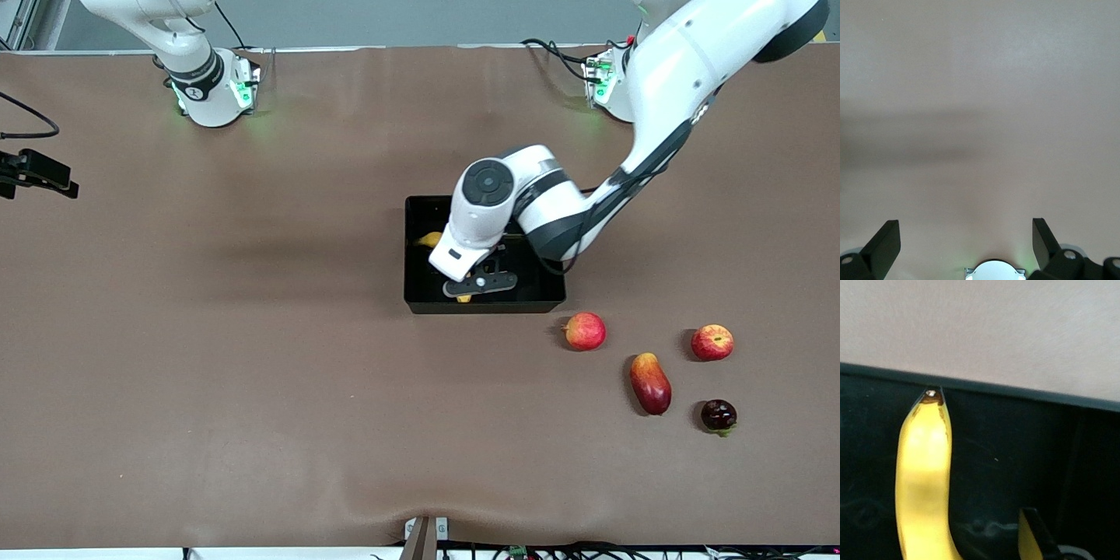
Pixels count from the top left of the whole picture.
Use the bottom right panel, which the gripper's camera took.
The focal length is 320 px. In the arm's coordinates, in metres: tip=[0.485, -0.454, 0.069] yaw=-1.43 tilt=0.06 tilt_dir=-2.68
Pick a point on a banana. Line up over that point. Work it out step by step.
Banana: pixel (926, 510)
Spot straight below the gripper: (926, 497)
Offset right in the image: about 0.000 m
Offset up in the image: about -0.009 m
Image right, in the arm's axes = (cos(yaw), sin(yaw)) = (cos(-1.43), sin(-1.43)) = (0.140, -0.990)
Image up, in the arm's axes = (-sin(yaw), cos(yaw)) = (0.990, 0.140)
Move = offset right * image right + offset up * image up = 0.000 * (0.140, -0.990) + (-0.009) * (0.990, 0.140) = (-0.009, -0.001) m
Goal = tip + move = (0.485, -0.454) + (-0.009, -0.001) = (0.476, -0.455) m
Distance to move = sqrt((-0.009)^2 + (-0.001)^2) = 0.009 m
Lined up to begin with (within 0.02 m)? 0.009 < 0.02, so yes
